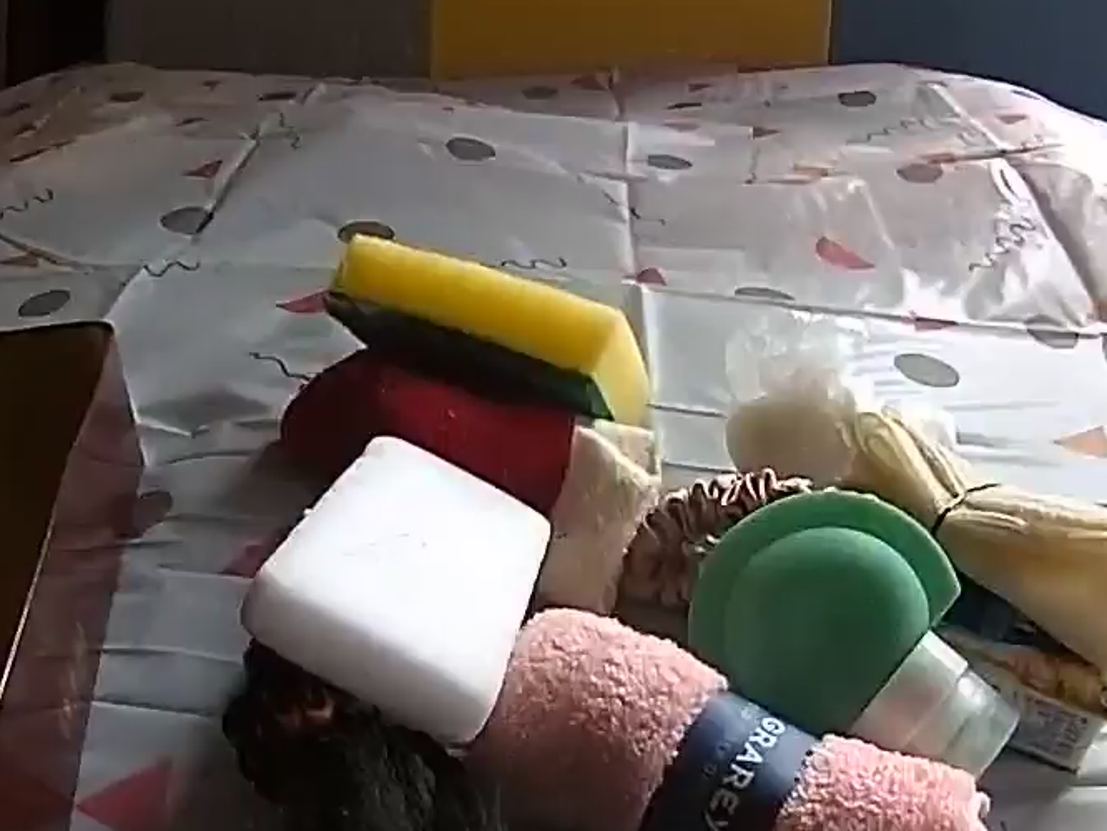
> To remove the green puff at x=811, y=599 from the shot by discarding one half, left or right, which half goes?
Right
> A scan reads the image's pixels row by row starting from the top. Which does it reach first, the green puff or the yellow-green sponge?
The yellow-green sponge
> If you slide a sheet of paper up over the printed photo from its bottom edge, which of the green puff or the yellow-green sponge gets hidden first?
The green puff
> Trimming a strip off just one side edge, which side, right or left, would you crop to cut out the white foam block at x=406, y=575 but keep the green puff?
Left
